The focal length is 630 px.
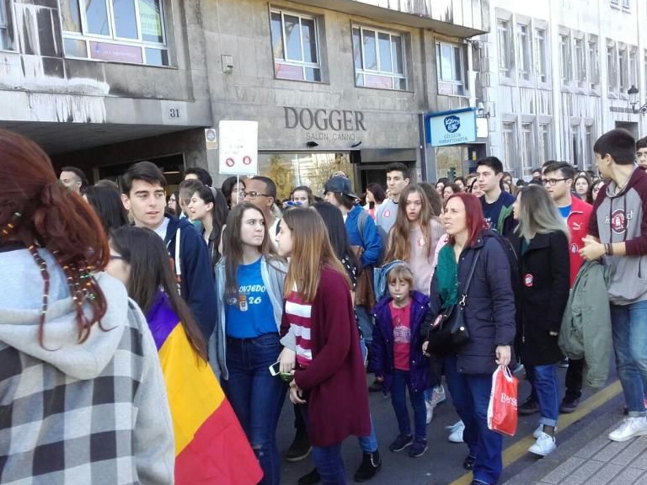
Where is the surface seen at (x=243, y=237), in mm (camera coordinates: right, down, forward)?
(-443, -29, 3559)

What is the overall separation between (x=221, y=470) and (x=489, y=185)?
4043mm

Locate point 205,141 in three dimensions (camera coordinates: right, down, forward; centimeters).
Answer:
(-244, -210, 1329)

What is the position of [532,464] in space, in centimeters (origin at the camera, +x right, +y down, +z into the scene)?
(137, 146, 407)

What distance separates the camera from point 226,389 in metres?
3.62

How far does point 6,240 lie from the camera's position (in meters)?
1.44

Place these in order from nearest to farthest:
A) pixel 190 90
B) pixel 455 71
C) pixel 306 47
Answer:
pixel 190 90
pixel 306 47
pixel 455 71

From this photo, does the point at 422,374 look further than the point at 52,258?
Yes

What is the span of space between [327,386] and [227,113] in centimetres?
1101

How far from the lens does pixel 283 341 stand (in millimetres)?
3377

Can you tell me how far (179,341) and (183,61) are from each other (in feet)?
37.1

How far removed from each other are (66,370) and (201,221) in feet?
12.0

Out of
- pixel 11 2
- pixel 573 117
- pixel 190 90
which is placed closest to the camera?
pixel 11 2

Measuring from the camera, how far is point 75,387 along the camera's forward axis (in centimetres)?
147

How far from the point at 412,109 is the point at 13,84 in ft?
35.5

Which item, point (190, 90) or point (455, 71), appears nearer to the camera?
point (190, 90)

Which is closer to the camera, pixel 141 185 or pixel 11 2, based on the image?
pixel 141 185

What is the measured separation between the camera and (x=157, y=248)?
2765 millimetres

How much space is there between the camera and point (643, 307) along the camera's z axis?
164 inches

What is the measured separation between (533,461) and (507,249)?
1.47 meters

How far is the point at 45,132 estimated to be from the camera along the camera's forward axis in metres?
12.5

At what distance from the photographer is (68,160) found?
16.8 m

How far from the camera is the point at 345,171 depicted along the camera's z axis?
16840 millimetres
